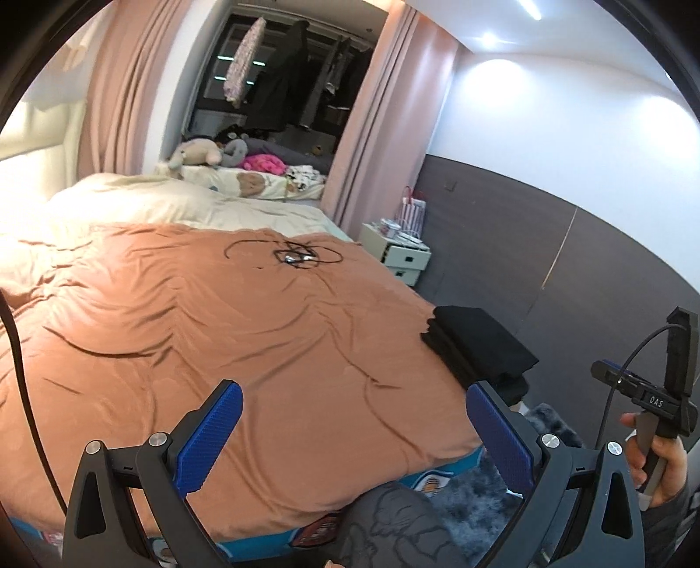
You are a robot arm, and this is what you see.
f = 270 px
The offset in depth of pixel (336, 76) relative to pixel (376, 263) is 15.6 in.
The distance of pixel (257, 352) from pixel (453, 464) is about 20.7 in.
The distance from pixel (423, 112) to pixel (376, 263) is 59.5 in.
Pixel (453, 464) is at a depth of 21.0 in.
Between pixel (423, 112) and pixel (147, 206), the greater distance from the camera belongs to pixel (423, 112).
Depth-wise, of pixel (257, 352) and pixel (395, 119), the nearer is pixel (257, 352).
